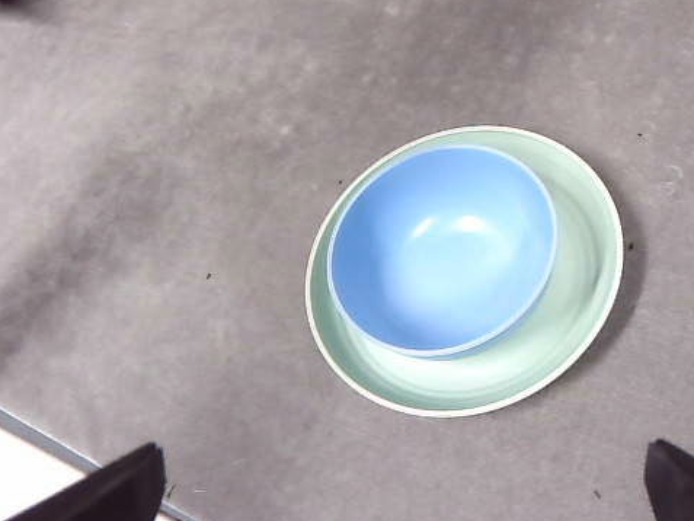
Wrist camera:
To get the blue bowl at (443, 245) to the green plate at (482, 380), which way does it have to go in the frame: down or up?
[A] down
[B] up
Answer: A
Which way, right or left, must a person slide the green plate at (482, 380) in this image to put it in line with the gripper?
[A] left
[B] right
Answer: A
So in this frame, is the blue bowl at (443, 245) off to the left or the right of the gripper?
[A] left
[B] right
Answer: B
